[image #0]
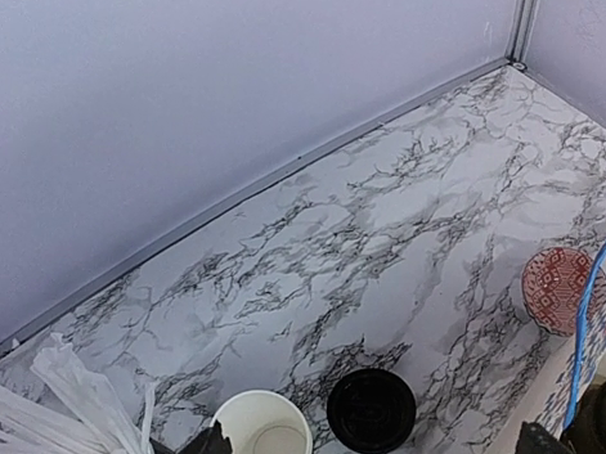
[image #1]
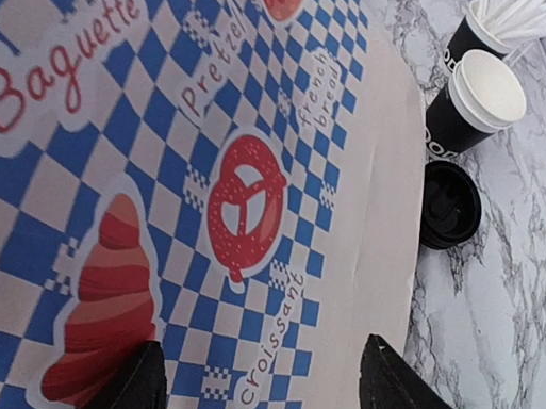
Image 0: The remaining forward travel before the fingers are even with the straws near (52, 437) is 11.7 cm.
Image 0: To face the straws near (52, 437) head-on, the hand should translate 28.3 cm to the left and 20.3 cm down.
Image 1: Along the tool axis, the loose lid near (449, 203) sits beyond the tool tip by 24.9 cm.
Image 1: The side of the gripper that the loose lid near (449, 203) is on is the right.
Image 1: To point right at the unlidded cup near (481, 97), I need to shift 21.9 cm to the right and 2.0 cm up.
